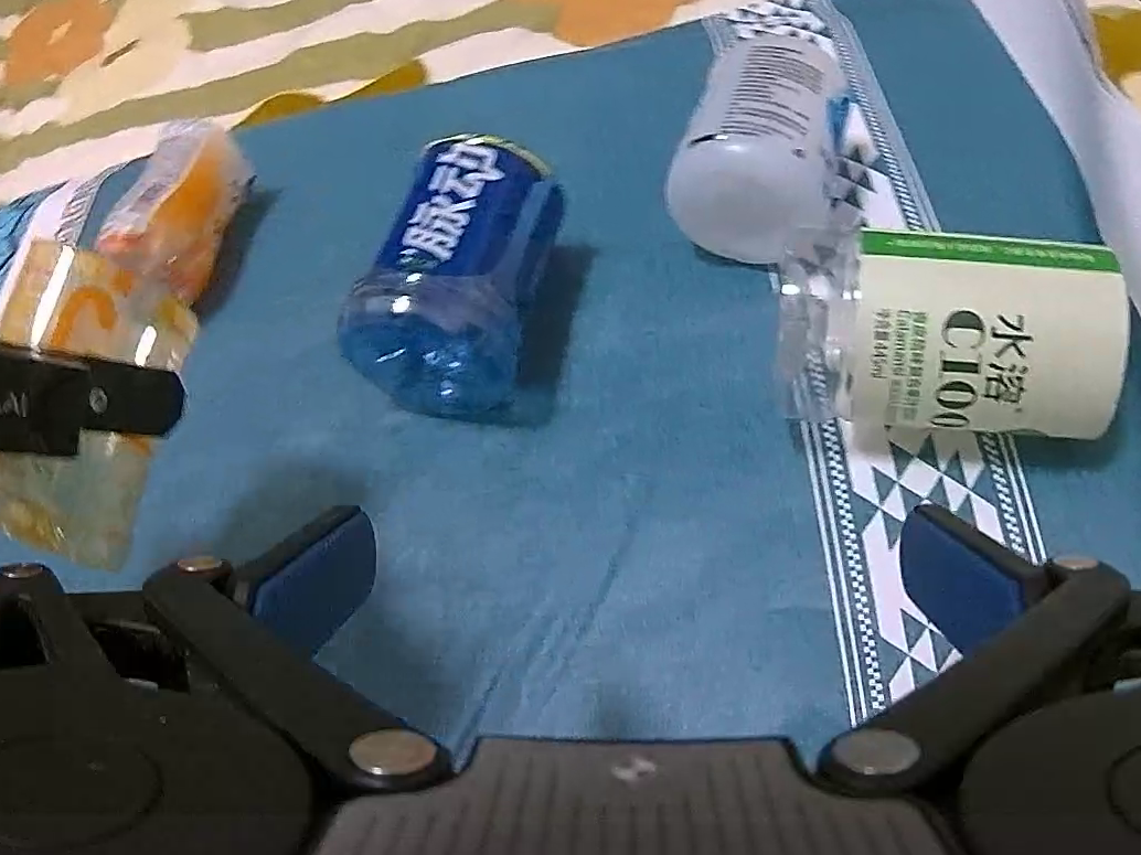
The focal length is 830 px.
### The blue bottle length?
105 millimetres

### Tell me the distance between the camera and the blue bottle.
258 millimetres

### The blue bottle less wide than 90 millimetres? Return a boolean.
True

